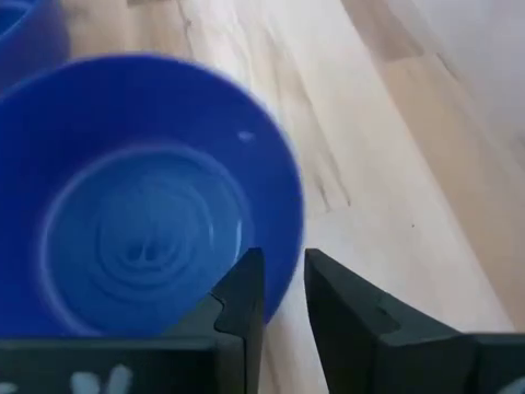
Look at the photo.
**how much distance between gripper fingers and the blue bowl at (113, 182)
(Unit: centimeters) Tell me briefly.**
The blue bowl at (113, 182) is located 9 cm from the end effector's fingertips.

